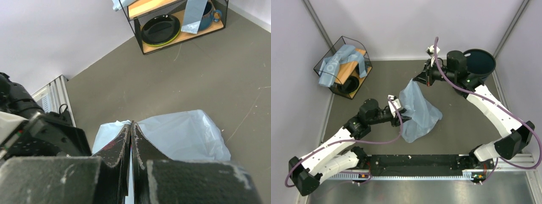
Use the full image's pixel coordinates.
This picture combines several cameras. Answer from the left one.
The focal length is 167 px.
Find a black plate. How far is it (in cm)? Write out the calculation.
Pixel: (161, 29)
Opposite edges: (140, 35), (180, 25)
Size in the image = √((180 - 140)² + (35 - 25)²) = 41 px
Physical size ≈ 14.7 cm
Distance = focal length × physical size / size in the image = 167 × 14.7 / 41 = 59.9 cm
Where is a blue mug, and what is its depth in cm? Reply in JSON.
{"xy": [210, 12], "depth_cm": 52.2}
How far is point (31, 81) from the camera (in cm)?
72.7
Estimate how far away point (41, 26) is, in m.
0.583
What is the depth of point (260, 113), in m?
0.419
